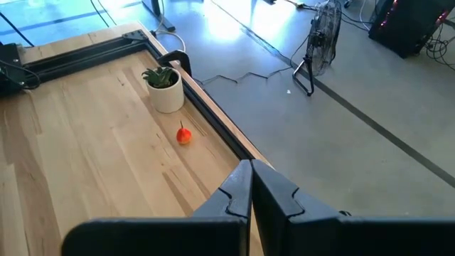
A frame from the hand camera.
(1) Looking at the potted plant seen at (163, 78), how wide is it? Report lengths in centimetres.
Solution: 7.0 cm
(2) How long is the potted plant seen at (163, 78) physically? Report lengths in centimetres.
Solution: 10.2 cm
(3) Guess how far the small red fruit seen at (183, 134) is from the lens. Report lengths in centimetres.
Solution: 46.6 cm
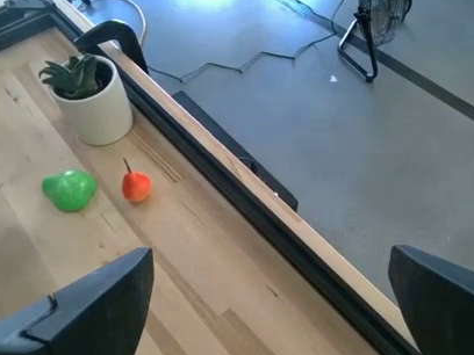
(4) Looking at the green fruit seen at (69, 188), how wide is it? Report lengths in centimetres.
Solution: 4.7 cm
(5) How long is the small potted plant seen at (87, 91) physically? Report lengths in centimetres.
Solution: 10.1 cm
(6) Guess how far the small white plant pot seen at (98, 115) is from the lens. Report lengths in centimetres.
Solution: 41.5 cm
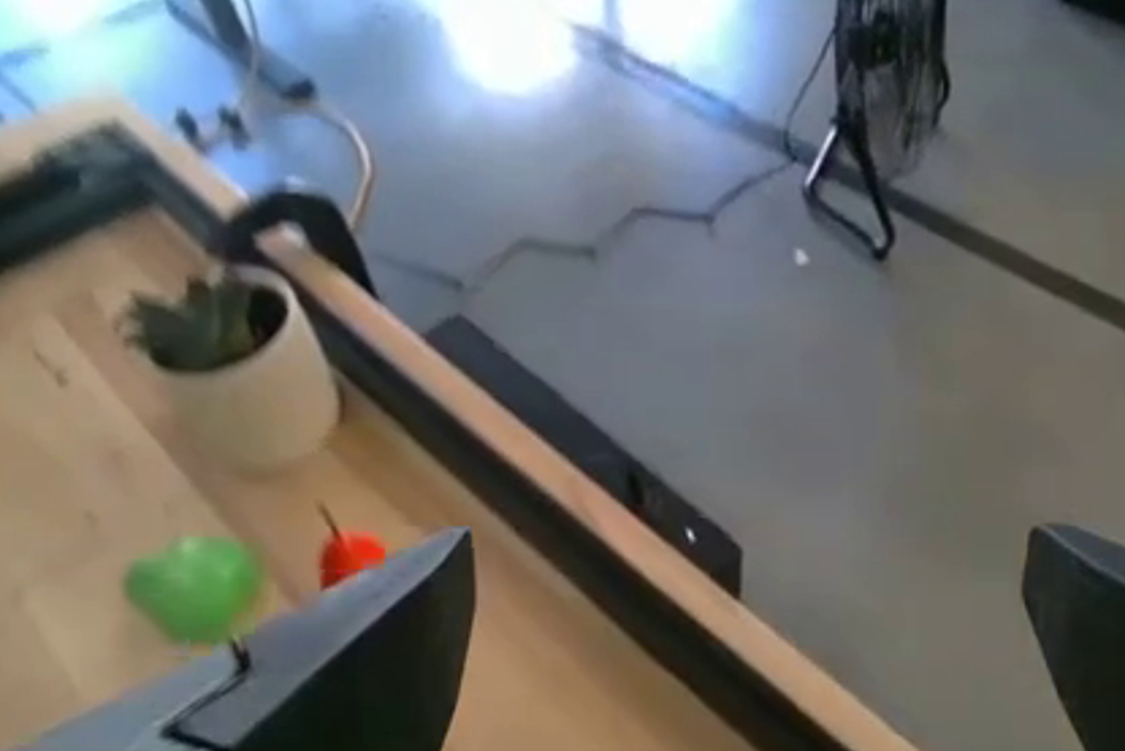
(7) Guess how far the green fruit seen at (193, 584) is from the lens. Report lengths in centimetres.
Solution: 39.3 cm
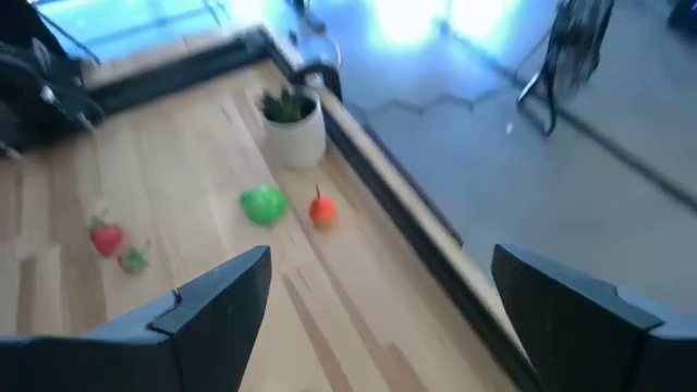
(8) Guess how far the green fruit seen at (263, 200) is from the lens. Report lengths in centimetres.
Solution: 42.1 cm
